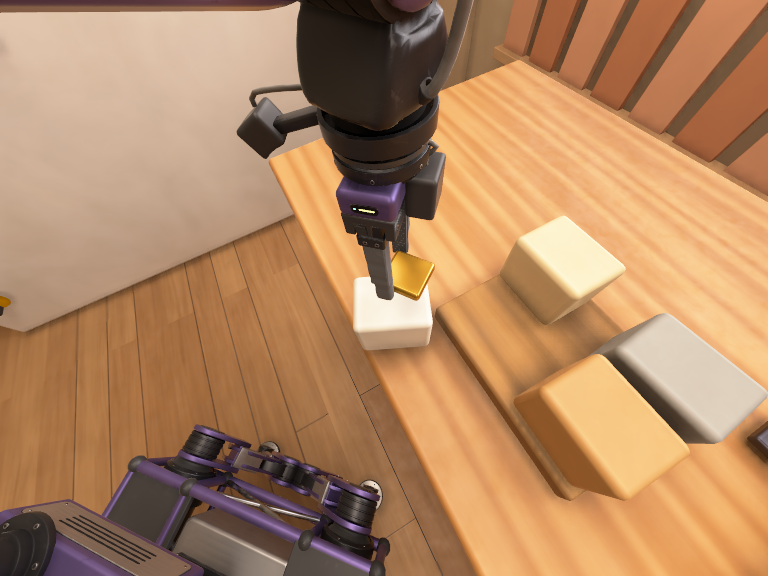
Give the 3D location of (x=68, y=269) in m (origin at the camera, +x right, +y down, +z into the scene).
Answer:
(-1.440, -0.084, 1.288)

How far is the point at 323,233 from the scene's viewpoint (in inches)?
21.24

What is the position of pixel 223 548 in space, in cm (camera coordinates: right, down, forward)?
(-33.3, 54.0, 58.5)

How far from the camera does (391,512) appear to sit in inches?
38.08

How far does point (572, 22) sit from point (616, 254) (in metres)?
1.365

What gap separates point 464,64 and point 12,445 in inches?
121.39

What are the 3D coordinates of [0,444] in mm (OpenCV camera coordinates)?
(-1607, 656, 1182)

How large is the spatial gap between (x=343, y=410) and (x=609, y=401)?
102.8 centimetres

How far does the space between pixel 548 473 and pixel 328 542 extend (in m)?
0.486

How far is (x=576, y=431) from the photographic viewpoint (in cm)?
24.9

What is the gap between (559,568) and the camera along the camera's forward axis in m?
0.296

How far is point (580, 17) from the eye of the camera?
48.13 inches

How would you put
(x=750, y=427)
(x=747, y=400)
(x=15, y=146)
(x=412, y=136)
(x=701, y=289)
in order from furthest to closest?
(x=15, y=146), (x=701, y=289), (x=750, y=427), (x=747, y=400), (x=412, y=136)

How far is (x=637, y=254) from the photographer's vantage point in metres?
0.463

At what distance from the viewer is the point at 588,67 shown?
3.929 ft

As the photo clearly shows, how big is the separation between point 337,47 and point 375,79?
2.4 cm

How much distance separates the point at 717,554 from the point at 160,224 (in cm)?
183.2

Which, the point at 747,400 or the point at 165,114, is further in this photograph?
the point at 165,114

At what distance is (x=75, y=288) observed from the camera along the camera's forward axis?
137.2 cm

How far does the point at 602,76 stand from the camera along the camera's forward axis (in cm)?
116.8

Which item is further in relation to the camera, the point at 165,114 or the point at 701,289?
the point at 165,114

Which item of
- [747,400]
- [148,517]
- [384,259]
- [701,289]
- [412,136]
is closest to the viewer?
[412,136]

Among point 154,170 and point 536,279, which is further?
point 154,170
